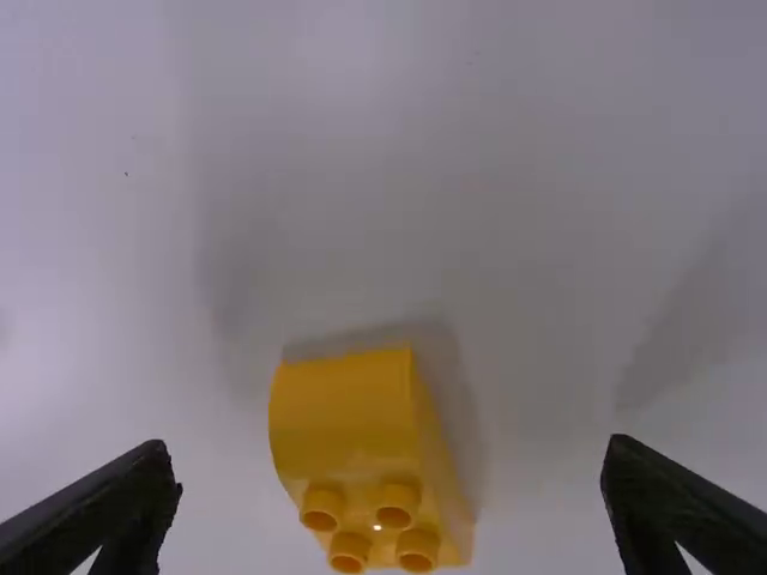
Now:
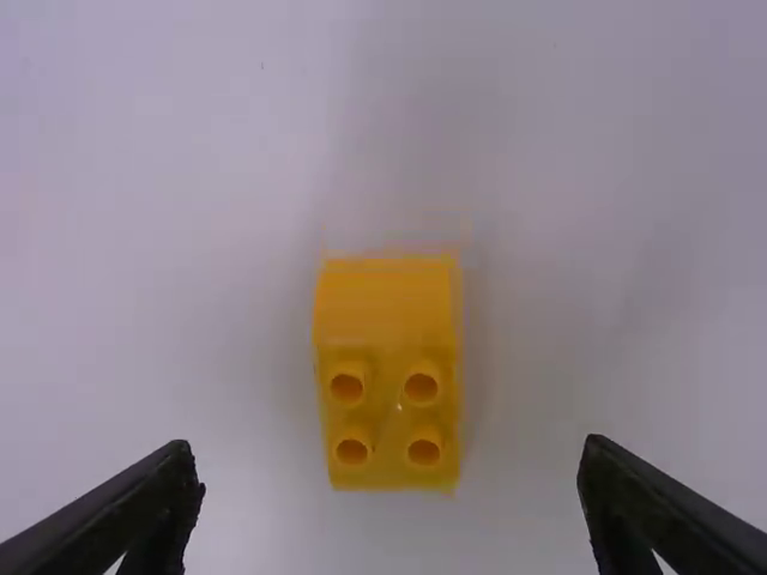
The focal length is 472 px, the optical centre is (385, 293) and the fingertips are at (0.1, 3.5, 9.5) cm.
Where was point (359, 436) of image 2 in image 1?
[349, 552]
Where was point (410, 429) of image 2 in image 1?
[396, 544]
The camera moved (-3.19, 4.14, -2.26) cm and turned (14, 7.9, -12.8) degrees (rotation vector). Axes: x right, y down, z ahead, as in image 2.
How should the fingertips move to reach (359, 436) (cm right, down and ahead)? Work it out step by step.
In image 1: (349, 552)
Lens distortion: small
With the camera's turn undone = (349, 552) rotated by (-14, -7.9, 12.8) degrees = (184, 714)
Shift in y = 714 - 436 = 278 px
Pixels from centre = 714 - 293 = 421 px
Depth = (focal length · move down - pixels from centre · move ahead) / shift = (472 · 4.14 - 421 · (-2.26)) / 278 = (1954.08 - (-951.46)) / 278 = 2905.54 / 278 = 10.5 cm
Right of the camera = (x - centre x) · depth / focal length = (359 - 385) · 10.5 / 472 = -0.6 cm
Down from the camera = (y - centre y) · depth / focal length = (436 - 293) · 10.5 / 472 = 3.2 cm
Offset = (right, down, depth) - fingertips = (-0.6, 3.2, 10.5) - (0.1, 3.5, 9.5) = (-0.7, -0.3, 1.0) cm
Is that point where the fingertips would close? maybe
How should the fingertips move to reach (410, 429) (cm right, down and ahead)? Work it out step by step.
In image 1: (396, 544)
Lens distortion: small
With the camera's turn undone = (396, 544) rotated by (-14, -7.9, 12.8) degrees = (244, 710)
Shift in y = 710 - 429 = 281 px
Pixels from centre = 710 - 293 = 417 px
Depth = (focal length · move down - pixels from centre · move ahead) / shift = (472 · 4.14 - 417 · (-2.26)) / 281 = (1954.08 - (-942.42)) / 281 = 2896.5 / 281 = 10.3 cm
Right of the camera = (x - centre x) · depth / focal length = (410 - 385) · 10.3 / 472 = 0.5 cm
Down from the camera = (y - centre y) · depth / focal length = (429 - 293) · 10.3 / 472 = 3.0 cm
Offset = (right, down, depth) - fingertips = (0.5, 3.0, 10.3) - (0.1, 3.5, 9.5) = (0.4, -0.5, 0.8) cm
Is that point where the fingertips would close? maybe
